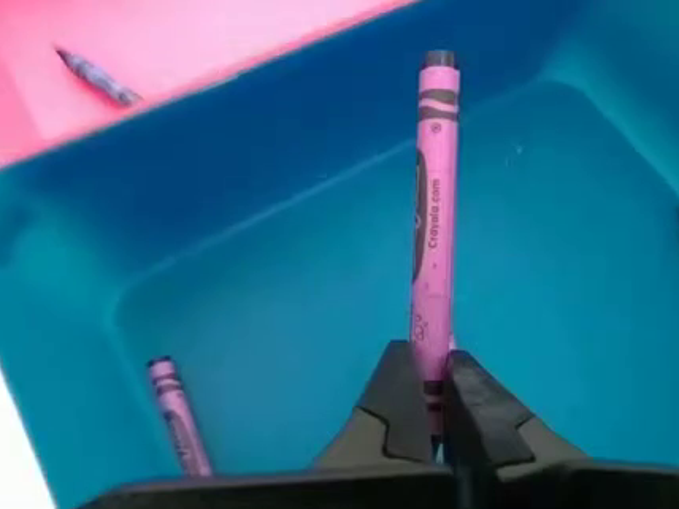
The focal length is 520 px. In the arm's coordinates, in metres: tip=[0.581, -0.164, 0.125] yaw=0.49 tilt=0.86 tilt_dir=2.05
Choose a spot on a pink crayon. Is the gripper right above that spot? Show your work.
Pink crayon: pixel (437, 224)
Going straight down, the gripper lands at: (433, 374)
Gap right in the image ≈ -0.001 m
Gap up in the image ≈ 0.022 m
Image right, in the arm's axes = (cos(yaw), sin(yaw)) = (cos(0.49), sin(0.49)) = (0.882, 0.471)
Image up, in the arm's axes = (-sin(yaw), cos(yaw)) = (-0.471, 0.882)
Move = gap right × image right + gap up × image up = -0.001 × (0.882, 0.471) + 0.022 × (-0.471, 0.882) = (-0.011, 0.019) m
New position = tip + move = (0.581, -0.164) + (-0.011, 0.019) = (0.570, -0.145) m
Distance to move = √((-0.011)² + 0.019²) = 0.022 m
Lined up (within 0.02 m)? 0.022 ≥ 0.02, so no
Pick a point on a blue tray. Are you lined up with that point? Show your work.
Blue tray: pixel (62, 319)
Going straight down, the gripper lands at: (433, 374)
Gap right in the image ≈ -0.111 m
Gap up in the image ≈ 0.031 m
Image right, in the arm's axes = (cos(yaw), sin(yaw)) = (cos(0.49), sin(0.49)) = (0.882, 0.471)
Image up, in the arm's axes = (-sin(yaw), cos(yaw)) = (-0.471, 0.882)
Move = gap right × image right + gap up × image up = -0.111 × (0.882, 0.471) + 0.031 × (-0.471, 0.882) = (-0.113, -0.025) m
New position = tip + move = (0.581, -0.164) + (-0.113, -0.025) = (0.468, -0.189) m
Distance to move = √((-0.113)² + (-0.025)²) = 0.116 m
Lined up (within 0.02 m)? 0.116 ≥ 0.02, so no
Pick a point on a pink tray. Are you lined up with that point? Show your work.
Pink tray: pixel (189, 65)
Going straight down, the gripper lands at: (433, 374)
Gap right in the image ≈ -0.099 m
Gap up in the image ≈ 0.164 m
Image right, in the arm's axes = (cos(yaw), sin(yaw)) = (cos(0.49), sin(0.49)) = (0.882, 0.471)
Image up, in the arm's axes = (-sin(yaw), cos(yaw)) = (-0.471, 0.882)
Move = gap right × image right + gap up × image up = -0.099 × (0.882, 0.471) + 0.164 × (-0.471, 0.882) = (-0.165, 0.098) m
New position = tip + move = (0.581, -0.164) + (-0.165, 0.098) = (0.416, -0.066) m
Distance to move = √((-0.165)² + 0.098²) = 0.192 m
Lined up (within 0.02 m)? 0.192 ≥ 0.02, so no
